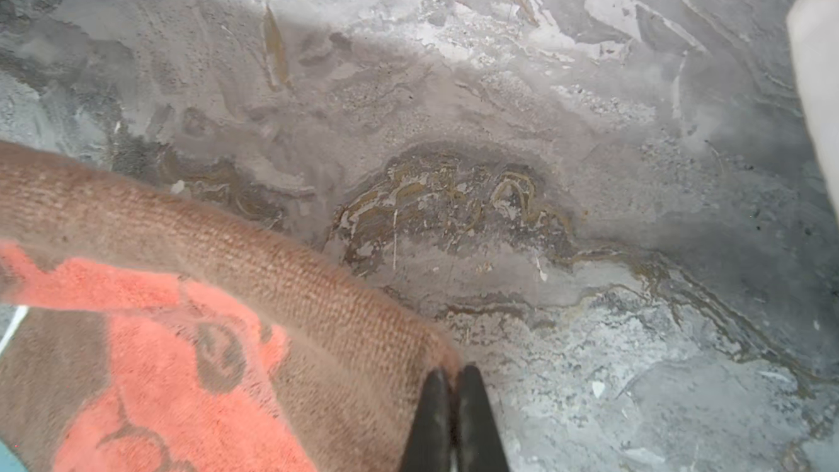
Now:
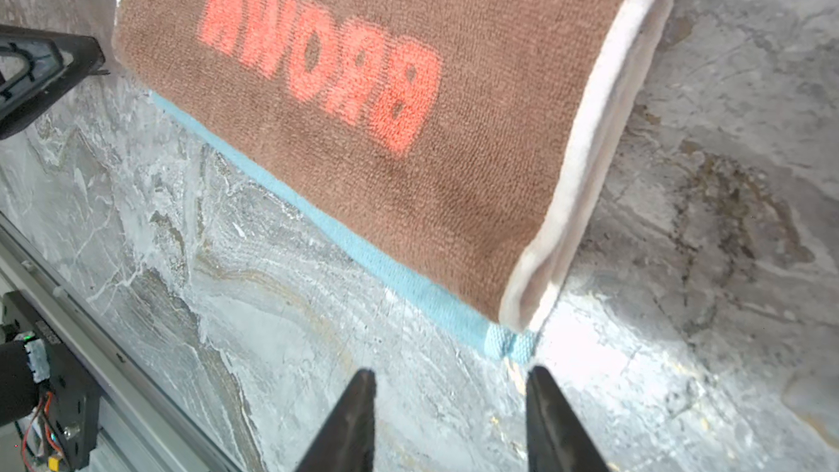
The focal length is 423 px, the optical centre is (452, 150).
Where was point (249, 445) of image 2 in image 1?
out of view
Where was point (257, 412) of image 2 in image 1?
out of view
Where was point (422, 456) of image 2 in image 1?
out of view
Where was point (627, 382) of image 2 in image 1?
out of view
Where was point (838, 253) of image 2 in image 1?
out of view
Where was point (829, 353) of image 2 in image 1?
out of view
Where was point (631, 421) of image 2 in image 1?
out of view
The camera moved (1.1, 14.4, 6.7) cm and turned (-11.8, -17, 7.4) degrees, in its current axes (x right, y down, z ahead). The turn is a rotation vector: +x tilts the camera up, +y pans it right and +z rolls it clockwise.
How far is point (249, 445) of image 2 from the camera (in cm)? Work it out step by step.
Match in image 1: out of view, so can't triangulate
Estimated depth ≈ 23.3 cm
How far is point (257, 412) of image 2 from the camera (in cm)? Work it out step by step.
Match in image 1: out of view, so can't triangulate
Estimated depth ≈ 22.9 cm
